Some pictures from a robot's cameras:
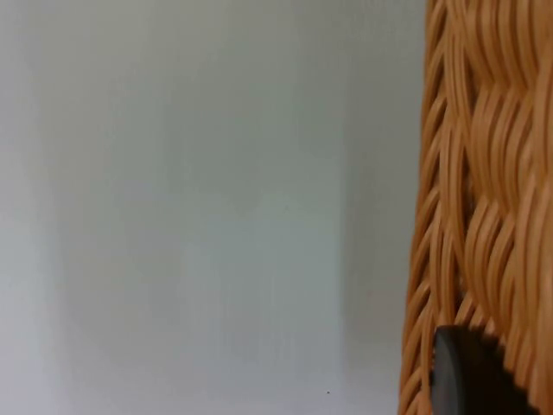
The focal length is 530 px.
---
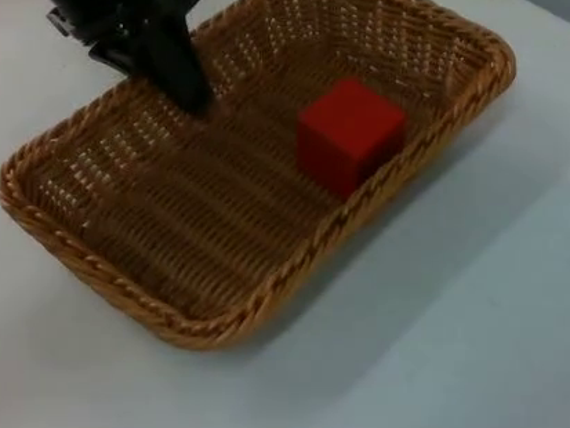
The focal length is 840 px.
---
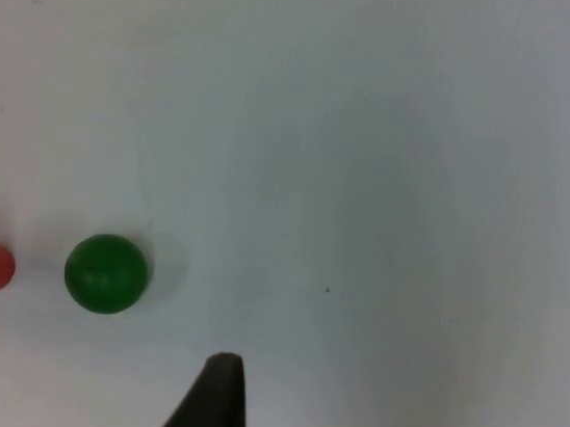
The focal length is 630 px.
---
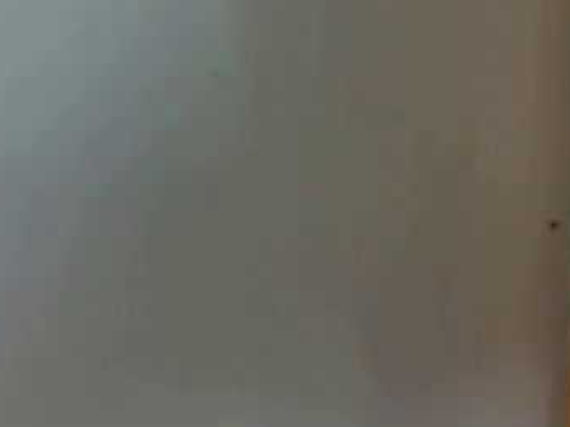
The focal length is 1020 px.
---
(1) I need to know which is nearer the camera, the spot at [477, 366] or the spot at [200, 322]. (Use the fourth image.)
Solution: the spot at [200, 322]
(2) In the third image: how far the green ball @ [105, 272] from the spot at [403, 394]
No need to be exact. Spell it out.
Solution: seventeen centimetres
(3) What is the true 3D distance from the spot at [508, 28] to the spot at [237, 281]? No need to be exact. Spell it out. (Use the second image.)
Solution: thirty-one centimetres
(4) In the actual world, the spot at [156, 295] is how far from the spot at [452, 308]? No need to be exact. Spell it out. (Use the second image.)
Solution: eighteen centimetres
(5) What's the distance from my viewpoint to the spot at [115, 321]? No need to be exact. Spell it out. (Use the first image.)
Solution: twenty-three centimetres
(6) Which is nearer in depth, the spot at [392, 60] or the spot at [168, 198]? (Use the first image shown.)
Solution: the spot at [168, 198]
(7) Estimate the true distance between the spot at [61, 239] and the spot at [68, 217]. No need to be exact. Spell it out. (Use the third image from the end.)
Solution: six centimetres
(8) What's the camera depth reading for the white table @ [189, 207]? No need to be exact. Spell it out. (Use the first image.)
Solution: twenty-three centimetres
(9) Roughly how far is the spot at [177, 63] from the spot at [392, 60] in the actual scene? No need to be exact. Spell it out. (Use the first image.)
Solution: eleven centimetres
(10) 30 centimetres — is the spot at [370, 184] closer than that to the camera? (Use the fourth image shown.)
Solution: yep
